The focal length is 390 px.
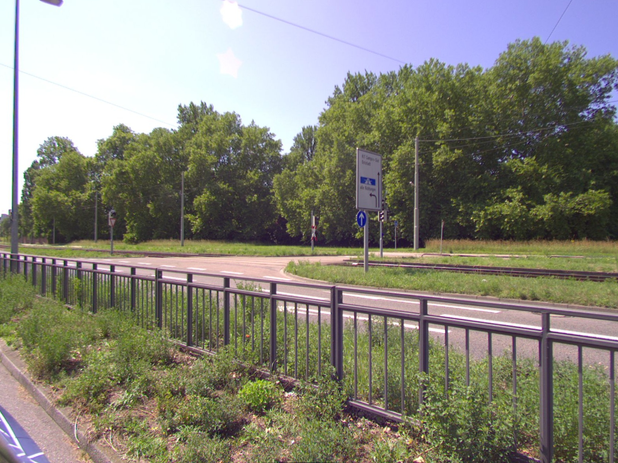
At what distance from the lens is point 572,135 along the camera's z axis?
4166 cm

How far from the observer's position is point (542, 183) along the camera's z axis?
38100mm

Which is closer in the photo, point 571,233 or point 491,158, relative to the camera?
point 571,233

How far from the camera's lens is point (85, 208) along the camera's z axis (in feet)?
258

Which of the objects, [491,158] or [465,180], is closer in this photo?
[465,180]

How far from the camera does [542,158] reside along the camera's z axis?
130 ft

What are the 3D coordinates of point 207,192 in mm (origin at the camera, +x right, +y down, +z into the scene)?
(-16423, -6216, 62436)

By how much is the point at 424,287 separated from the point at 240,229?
56.7m

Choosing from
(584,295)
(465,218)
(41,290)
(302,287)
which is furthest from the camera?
(465,218)

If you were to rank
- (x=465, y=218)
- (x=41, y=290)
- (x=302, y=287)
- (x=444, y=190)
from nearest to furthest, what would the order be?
(x=41, y=290), (x=302, y=287), (x=465, y=218), (x=444, y=190)

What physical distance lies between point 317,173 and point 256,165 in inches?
504

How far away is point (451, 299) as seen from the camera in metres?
10.2

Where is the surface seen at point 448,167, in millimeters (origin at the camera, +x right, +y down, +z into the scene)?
(15051, -6712, 41519)

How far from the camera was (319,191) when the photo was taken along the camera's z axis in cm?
4791

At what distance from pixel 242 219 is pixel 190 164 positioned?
41.2ft

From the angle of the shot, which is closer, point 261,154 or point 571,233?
point 571,233

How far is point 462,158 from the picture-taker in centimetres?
4206

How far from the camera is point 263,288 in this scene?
12.0 meters

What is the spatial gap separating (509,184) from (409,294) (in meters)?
35.8

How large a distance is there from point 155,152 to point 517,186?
5749 cm

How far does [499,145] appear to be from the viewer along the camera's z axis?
43475 mm

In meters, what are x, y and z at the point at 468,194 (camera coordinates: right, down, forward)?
(16.95, -3.78, 41.00)

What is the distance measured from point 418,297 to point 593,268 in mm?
10502
